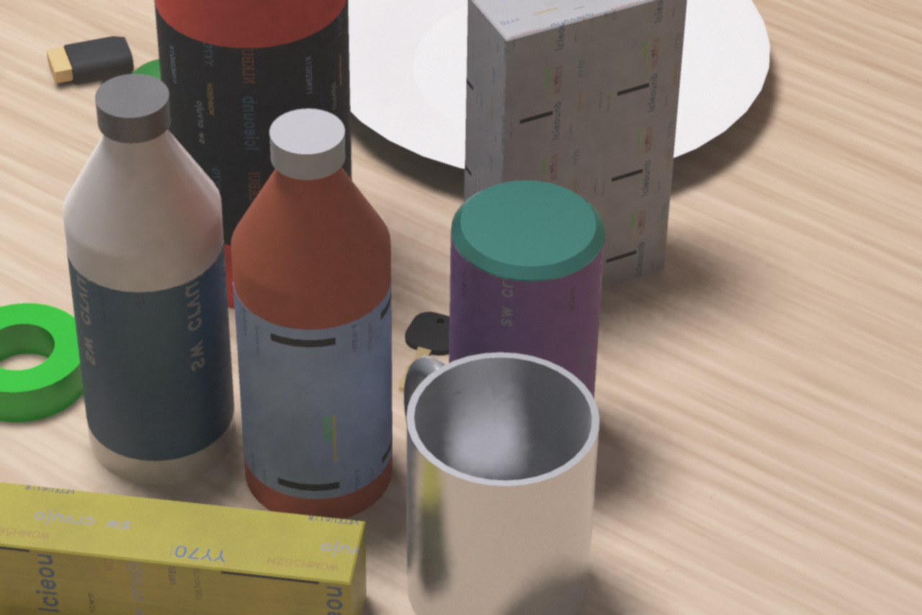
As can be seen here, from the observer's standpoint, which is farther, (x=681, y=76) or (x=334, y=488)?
(x=681, y=76)

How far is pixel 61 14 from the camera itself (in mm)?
1399

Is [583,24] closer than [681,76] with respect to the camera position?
Yes

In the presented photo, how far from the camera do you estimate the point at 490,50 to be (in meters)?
1.120

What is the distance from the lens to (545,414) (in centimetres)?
105.7

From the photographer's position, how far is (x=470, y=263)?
3.480ft

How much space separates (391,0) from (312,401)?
0.393 meters

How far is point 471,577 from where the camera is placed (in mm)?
1024

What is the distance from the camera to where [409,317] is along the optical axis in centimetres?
121.1

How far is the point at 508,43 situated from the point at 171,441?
9.00 inches

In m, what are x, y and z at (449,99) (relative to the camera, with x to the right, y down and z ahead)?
(-0.006, -0.110, 1.337)

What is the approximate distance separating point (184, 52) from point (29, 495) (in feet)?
0.700

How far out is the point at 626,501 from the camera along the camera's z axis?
112.0 cm

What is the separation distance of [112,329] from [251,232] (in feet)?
0.273

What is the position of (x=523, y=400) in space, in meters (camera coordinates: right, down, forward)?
(0.026, 0.039, 1.057)

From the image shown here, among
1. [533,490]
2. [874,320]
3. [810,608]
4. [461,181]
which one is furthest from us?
[461,181]

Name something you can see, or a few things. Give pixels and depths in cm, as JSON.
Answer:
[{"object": "mug", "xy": [493, 521], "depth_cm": 100.0}, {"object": "key", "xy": [427, 337], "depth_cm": 119.6}]

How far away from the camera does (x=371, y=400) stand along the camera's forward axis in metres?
1.074
